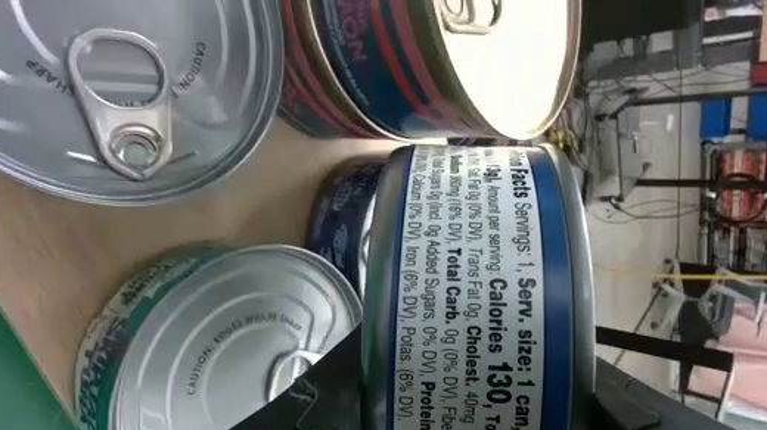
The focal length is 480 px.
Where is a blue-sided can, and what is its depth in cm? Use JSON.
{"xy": [474, 296], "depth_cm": 7.7}
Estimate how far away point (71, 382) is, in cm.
13.2
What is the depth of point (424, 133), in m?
0.146
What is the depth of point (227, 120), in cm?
12.7
